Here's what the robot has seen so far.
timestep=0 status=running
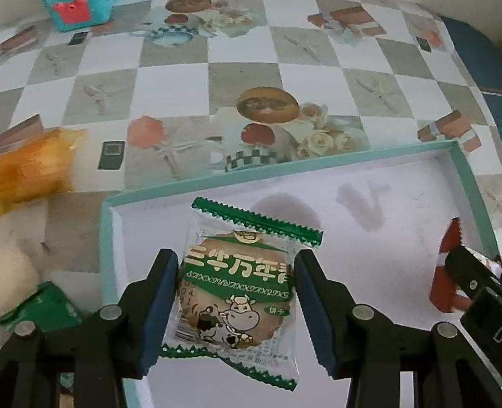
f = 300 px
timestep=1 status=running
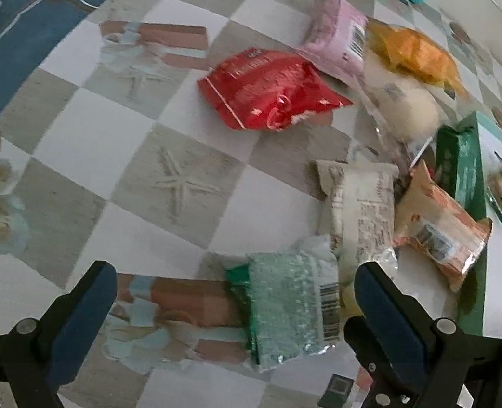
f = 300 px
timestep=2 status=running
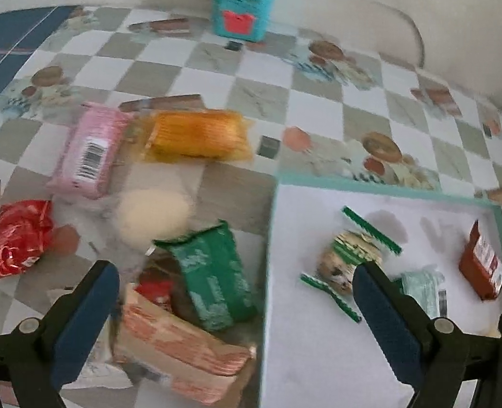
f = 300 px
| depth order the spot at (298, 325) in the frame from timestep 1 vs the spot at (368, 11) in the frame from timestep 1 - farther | spot at (368, 11) in the frame from timestep 1 |
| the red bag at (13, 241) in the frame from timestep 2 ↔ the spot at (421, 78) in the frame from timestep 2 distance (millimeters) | 546 |
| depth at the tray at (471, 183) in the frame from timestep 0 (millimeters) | 209 |
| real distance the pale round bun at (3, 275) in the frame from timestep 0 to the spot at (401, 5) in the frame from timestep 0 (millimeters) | 543 |
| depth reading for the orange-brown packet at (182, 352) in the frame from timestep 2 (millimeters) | 162 |
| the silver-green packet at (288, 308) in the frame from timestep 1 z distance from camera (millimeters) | 144 |
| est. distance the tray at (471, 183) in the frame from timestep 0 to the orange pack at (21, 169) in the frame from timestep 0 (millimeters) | 357 |
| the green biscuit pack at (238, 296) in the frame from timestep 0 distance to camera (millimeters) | 110 |
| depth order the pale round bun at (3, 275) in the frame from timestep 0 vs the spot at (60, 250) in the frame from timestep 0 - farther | spot at (60, 250) in the frame from timestep 0 |
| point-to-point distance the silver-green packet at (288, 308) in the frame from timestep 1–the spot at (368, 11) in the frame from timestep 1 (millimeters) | 337 |
